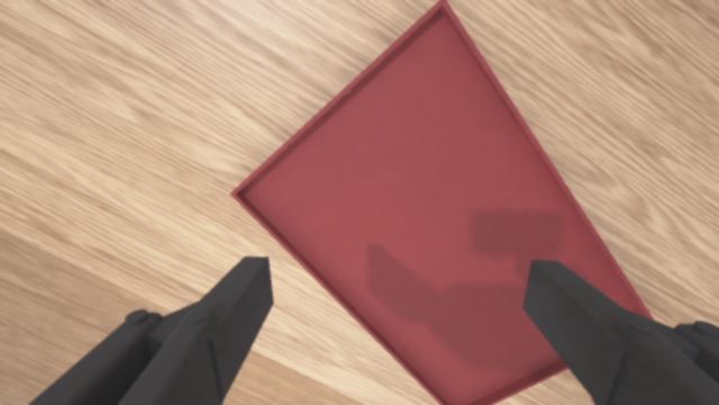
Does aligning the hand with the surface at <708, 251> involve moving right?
Yes
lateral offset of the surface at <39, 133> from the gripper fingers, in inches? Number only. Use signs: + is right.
-10
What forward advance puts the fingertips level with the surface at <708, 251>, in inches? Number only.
4
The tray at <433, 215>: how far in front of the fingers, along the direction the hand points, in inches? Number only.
4
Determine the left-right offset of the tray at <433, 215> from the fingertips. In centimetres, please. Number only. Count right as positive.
+3
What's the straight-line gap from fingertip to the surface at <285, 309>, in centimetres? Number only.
17
